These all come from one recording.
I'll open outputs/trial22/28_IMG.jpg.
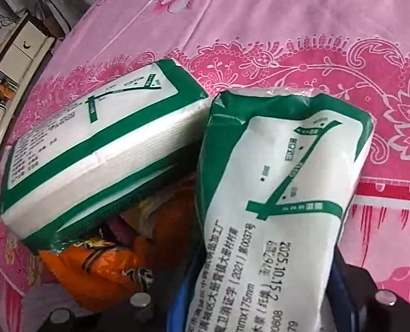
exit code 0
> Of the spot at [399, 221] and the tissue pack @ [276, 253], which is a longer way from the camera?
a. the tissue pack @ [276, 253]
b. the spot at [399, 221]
b. the spot at [399, 221]
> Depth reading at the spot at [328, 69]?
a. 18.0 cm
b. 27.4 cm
a. 18.0 cm
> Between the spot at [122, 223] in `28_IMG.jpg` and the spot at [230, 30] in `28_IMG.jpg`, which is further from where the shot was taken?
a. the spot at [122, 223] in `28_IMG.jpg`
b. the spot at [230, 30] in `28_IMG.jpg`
b. the spot at [230, 30] in `28_IMG.jpg`
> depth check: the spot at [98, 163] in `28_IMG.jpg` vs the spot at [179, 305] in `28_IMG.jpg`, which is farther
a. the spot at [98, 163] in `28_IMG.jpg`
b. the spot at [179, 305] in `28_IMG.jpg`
a. the spot at [98, 163] in `28_IMG.jpg`
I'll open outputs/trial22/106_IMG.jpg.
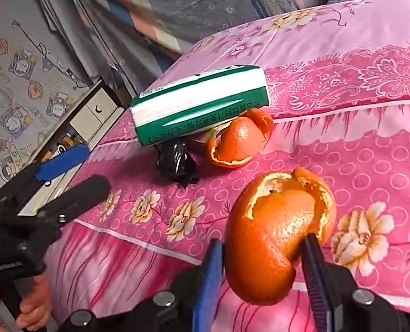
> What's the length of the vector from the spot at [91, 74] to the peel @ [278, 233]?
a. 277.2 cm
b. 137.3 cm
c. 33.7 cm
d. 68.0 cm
a. 277.2 cm
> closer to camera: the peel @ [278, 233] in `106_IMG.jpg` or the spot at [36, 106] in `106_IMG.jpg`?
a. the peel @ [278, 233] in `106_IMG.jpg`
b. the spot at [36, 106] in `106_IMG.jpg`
a. the peel @ [278, 233] in `106_IMG.jpg`
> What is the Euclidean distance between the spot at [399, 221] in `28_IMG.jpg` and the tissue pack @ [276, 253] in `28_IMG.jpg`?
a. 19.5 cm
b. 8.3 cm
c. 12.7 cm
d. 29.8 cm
b. 8.3 cm
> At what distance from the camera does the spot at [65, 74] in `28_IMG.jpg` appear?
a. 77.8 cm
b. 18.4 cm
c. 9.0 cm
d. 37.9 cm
d. 37.9 cm
